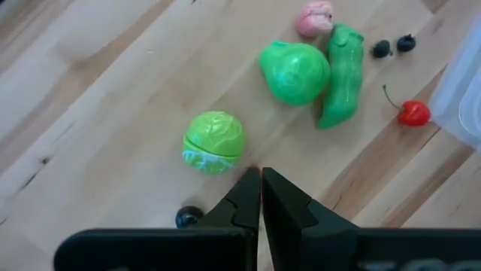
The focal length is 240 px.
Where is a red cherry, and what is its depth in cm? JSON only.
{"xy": [413, 113], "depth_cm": 21.9}
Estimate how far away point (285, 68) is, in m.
0.185
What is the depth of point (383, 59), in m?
0.233
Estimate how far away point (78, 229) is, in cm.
22.0
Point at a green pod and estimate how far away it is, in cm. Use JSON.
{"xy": [342, 75], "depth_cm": 20.2}
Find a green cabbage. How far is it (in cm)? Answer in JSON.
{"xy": [214, 141], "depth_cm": 18.4}
